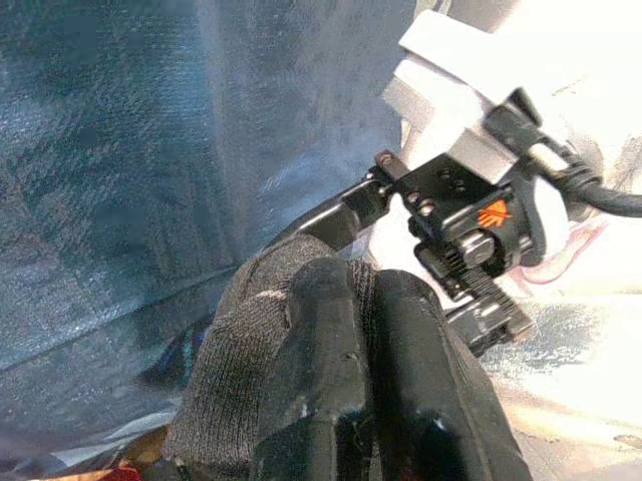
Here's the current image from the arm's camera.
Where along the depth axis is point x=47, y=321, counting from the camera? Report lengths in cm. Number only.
27.9
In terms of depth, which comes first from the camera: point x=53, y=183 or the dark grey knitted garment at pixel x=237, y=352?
dark grey knitted garment at pixel x=237, y=352
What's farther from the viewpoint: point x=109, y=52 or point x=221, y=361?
point x=109, y=52
